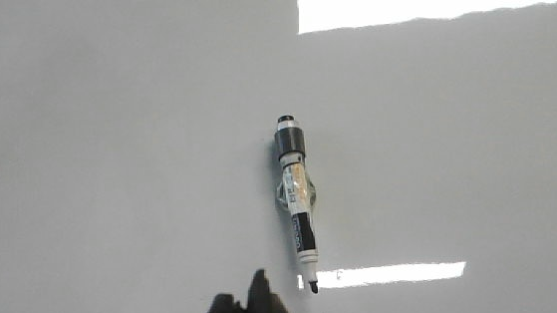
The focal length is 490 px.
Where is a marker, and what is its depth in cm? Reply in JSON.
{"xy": [289, 137], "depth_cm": 35.8}
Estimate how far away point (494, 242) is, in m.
0.365
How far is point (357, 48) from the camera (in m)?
0.395
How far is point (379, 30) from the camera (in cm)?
39.6
